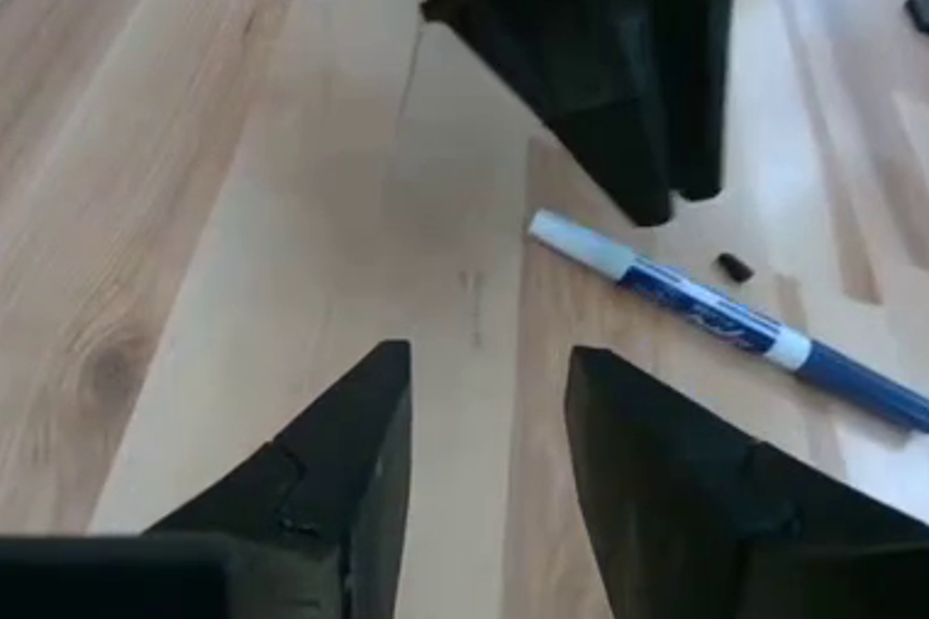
Looking down the gripper's axis, the fingertips are behind the marker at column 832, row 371 by 11 cm.
Laterally, the marker lies away from the gripper tips by 11 cm right.
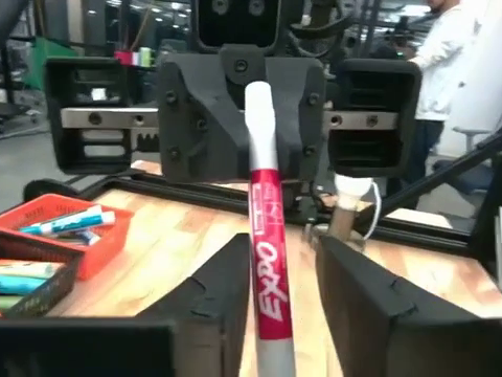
Looking down the gripper's axis, the fingertips are behind the blue marker at column 78, row 223 by 33 cm.
Laterally, the blue marker at column 78, row 223 lies away from the gripper tips by 26 cm left.
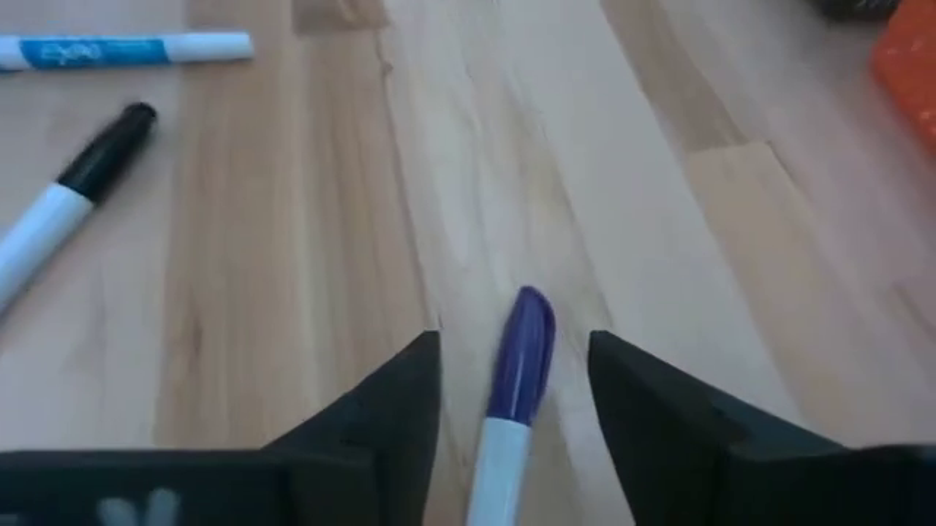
Looking down the gripper's axis, the fingertips are behind the marker at column 53, row 218 by 4 cm.
Laterally, the marker at column 53, row 218 lies away from the gripper tips by 14 cm left.
